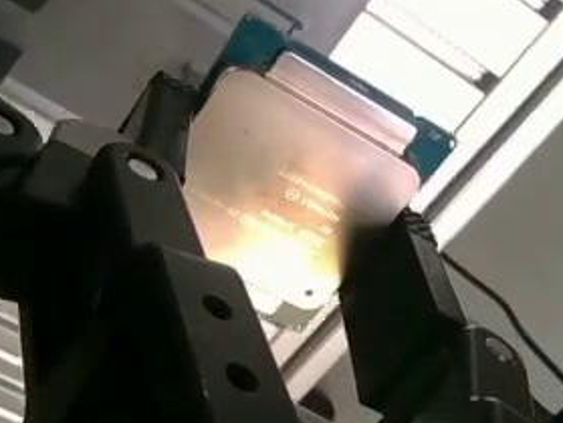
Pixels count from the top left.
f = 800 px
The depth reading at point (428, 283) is 12.9 cm.
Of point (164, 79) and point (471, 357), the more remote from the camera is point (164, 79).
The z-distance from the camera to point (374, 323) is 13.8 cm.
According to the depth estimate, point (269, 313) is 15.8 cm from the camera.
